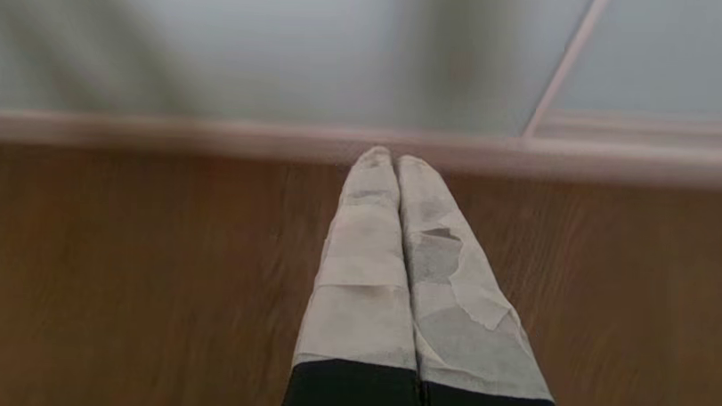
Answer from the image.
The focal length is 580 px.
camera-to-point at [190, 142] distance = 855 millimeters.
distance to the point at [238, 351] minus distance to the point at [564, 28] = 229 millimeters.
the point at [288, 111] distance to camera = 770 millimeters.
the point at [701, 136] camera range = 731 millimeters.
